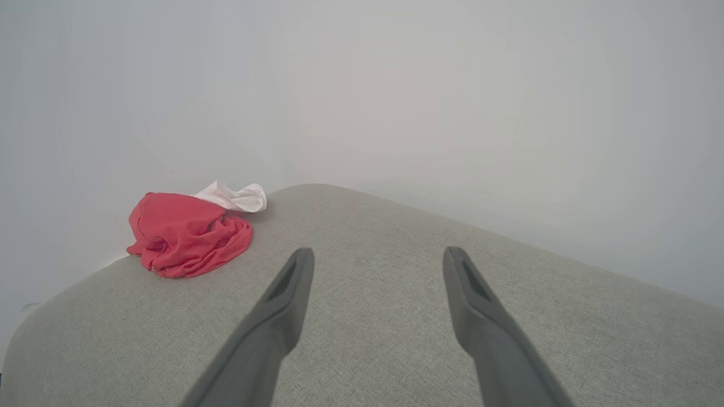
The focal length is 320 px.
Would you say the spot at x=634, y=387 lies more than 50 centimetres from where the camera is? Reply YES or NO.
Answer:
NO
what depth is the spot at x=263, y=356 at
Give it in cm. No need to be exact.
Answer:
7
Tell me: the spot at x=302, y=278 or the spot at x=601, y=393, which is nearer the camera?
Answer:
spot at x=302, y=278
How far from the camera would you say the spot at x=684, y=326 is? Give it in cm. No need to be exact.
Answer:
26
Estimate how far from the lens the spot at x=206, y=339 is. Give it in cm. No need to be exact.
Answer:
31
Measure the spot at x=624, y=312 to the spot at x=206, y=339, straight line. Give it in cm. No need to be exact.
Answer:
39
